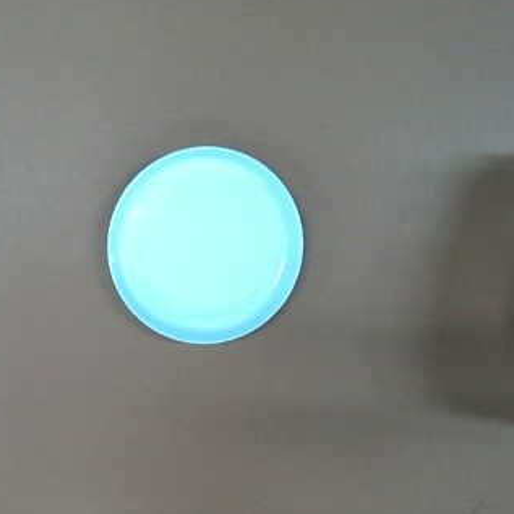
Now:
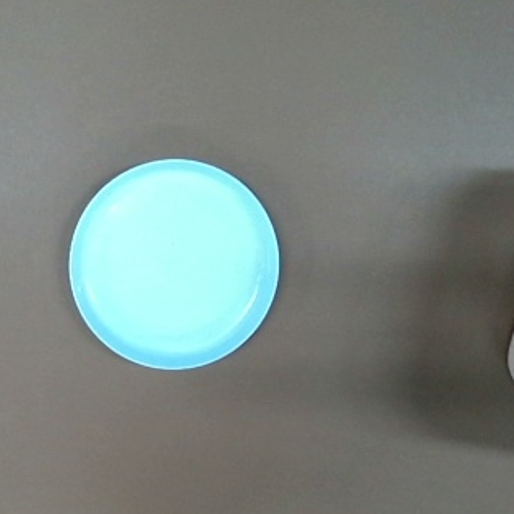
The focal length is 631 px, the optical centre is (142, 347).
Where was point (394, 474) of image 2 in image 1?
[416, 447]
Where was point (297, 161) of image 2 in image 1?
[319, 148]
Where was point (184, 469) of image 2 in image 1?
[214, 443]
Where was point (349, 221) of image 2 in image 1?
[368, 204]
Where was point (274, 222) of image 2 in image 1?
[298, 205]
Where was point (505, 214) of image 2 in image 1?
out of view
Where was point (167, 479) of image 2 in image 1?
[198, 452]
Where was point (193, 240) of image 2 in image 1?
[223, 223]
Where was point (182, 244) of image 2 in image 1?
[212, 226]
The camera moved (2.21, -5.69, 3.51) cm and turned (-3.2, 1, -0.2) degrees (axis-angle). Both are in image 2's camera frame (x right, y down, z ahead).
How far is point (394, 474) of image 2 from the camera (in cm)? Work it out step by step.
Match in image 1: (416, 447)
Lens distortion: small
Corrected for the turn = (416, 447) rotated by (3.2, -1, 0.2) degrees = (401, 411)
Shift in y = 411 - 474 = -63 px
Pixels from centre = 411 - 347 = 64 px
Depth = (focal length · move down - pixels from centre · move ahead) / shift = (631 · (-5.69) - 64 · 3.51) / (-63) = (-3590.39 - 224.64) / (-63) = -3815.03 / (-63) = 60.6 cm
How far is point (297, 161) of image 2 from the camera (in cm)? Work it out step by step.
Match in image 1: (319, 148)
Lens distortion: small
Corrected for the turn = (319, 148) rotated by (3.2, -1, 0.2) degrees = (311, 110)
Shift in y = 110 - 161 = -51 px
Pixels from centre = 110 - 347 = -237 px
Depth = (focal length · move down - pixels from centre · move ahead) / shift = (631 · (-5.69) - (-237) · 3.51) / (-51) = (-3590.39 - (-831.87)) / (-51) = -2758.52 / (-51) = 54.1 cm
